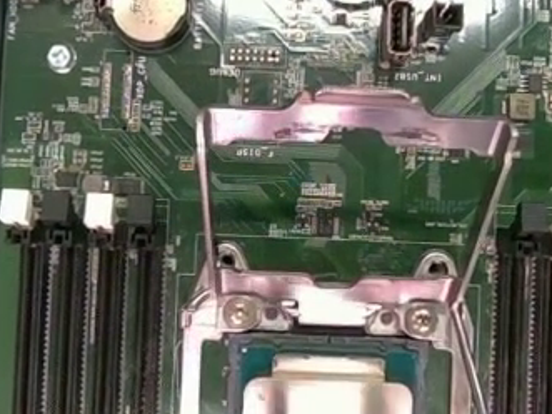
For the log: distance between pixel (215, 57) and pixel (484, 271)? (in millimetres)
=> Around 91 millimetres
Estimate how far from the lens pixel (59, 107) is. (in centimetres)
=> Around 17.8 centimetres
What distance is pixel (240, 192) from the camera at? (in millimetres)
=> Around 177 millimetres
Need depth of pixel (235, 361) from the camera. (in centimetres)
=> Around 17.1 centimetres
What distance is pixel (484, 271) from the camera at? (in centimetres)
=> Around 17.4 centimetres
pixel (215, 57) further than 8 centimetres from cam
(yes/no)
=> Yes
